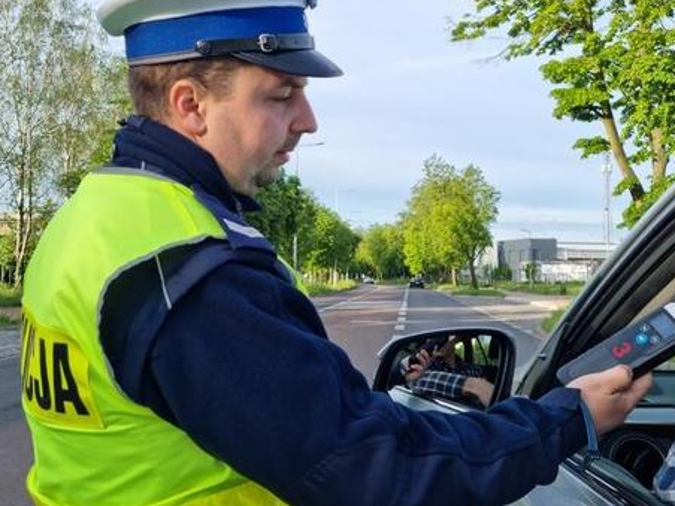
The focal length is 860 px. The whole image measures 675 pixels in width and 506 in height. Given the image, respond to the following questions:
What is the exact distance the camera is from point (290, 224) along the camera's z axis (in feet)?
169

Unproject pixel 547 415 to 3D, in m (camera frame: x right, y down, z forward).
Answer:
(0.30, 0.23, 1.24)

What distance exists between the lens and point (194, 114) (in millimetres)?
1335

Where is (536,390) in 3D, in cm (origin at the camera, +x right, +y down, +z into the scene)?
(43, 30, 187)

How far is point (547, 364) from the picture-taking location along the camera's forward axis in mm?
1848

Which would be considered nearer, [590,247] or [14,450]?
[590,247]

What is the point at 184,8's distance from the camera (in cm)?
135

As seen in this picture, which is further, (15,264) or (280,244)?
(280,244)

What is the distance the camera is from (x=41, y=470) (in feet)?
4.56

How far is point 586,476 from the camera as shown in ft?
5.33

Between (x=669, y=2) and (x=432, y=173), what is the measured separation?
63.2m

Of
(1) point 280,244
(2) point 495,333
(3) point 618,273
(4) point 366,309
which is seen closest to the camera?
(3) point 618,273

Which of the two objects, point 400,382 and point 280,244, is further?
point 280,244

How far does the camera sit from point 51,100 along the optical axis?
129 feet

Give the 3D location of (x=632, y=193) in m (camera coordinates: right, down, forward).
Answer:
(5.68, -1.15, 16.31)

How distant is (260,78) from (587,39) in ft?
55.0

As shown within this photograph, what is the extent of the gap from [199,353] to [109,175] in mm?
385

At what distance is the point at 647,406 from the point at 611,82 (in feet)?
50.7

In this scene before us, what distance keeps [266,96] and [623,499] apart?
0.89 metres

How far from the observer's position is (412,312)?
106 feet

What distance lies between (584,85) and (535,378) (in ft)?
54.0

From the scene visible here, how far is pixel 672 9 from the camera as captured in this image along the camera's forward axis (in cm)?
1525

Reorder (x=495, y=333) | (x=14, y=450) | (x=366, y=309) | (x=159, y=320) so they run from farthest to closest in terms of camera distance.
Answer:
(x=366, y=309)
(x=14, y=450)
(x=495, y=333)
(x=159, y=320)
